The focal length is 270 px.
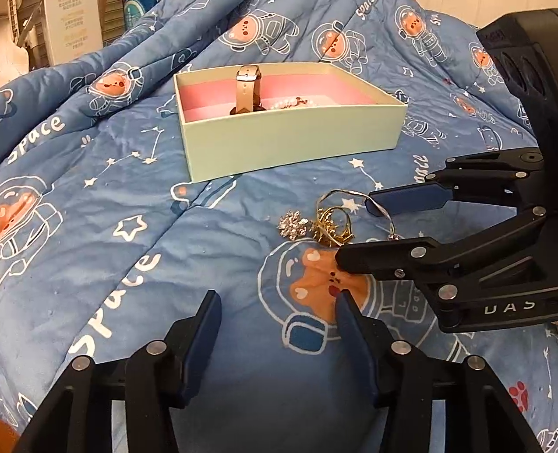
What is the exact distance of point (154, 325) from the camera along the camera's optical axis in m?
0.108

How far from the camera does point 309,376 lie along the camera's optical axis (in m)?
0.099

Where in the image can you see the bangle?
(385, 216)

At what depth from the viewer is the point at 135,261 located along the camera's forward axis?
0.434 ft

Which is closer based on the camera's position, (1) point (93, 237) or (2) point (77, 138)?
(1) point (93, 237)

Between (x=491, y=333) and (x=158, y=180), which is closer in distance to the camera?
(x=491, y=333)

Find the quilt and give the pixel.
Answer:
(102, 214)

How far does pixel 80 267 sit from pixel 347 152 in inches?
8.68

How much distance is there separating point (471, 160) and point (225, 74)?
0.854 ft

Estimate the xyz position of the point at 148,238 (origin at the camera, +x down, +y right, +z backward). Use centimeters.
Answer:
(0.7, -7.7, -14.6)

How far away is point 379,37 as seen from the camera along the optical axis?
36.9 centimetres

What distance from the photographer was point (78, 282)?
0.115 meters

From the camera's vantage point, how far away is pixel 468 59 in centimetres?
37.1

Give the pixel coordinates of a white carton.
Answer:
(71,8)

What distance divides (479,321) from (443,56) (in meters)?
0.546

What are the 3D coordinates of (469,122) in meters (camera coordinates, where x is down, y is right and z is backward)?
(-0.166, 0.306, -0.329)

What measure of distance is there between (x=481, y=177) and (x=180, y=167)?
20.9 centimetres

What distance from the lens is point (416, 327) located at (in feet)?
0.383

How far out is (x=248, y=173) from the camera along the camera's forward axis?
200 mm

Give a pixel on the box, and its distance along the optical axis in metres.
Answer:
(290, 140), 0.195 metres

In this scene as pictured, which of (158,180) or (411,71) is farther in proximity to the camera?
(411,71)
